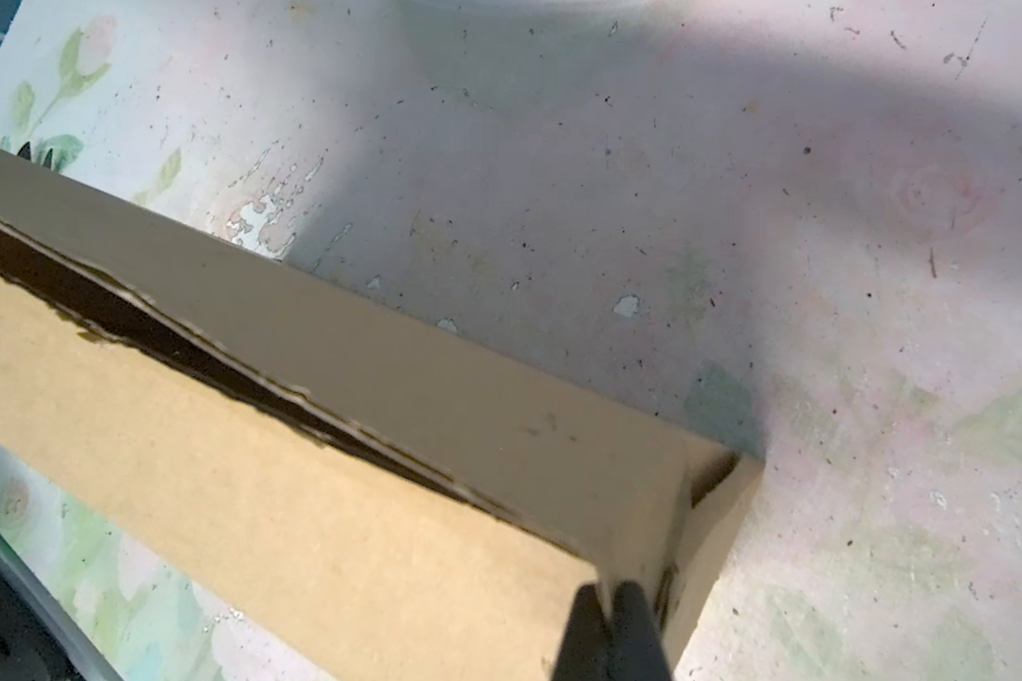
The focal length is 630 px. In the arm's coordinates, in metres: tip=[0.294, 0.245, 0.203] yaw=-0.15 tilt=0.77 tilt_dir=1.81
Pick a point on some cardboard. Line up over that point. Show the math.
Cardboard: pixel (392, 489)
Where the gripper would land: (651, 570)
Error right in the image: about -0.048 m
Error up in the image: about 0.014 m
Image right, in the arm's axes = (cos(yaw), sin(yaw)) = (cos(-0.15), sin(-0.15)) = (0.989, -0.149)
Image up, in the arm's axes = (-sin(yaw), cos(yaw)) = (0.149, 0.989)
Move = error right * image right + error up * image up = -0.048 * (0.989, -0.149) + 0.014 * (0.149, 0.989) = (-0.045, 0.021) m
Goal = tip + move = (0.294, 0.245) + (-0.045, 0.021) = (0.249, 0.266) m
Length of the move = sqrt((-0.045)^2 + 0.021^2) = 0.050 m
Lined up before moving (within 0.02 m)? 0.050 >= 0.02, so no
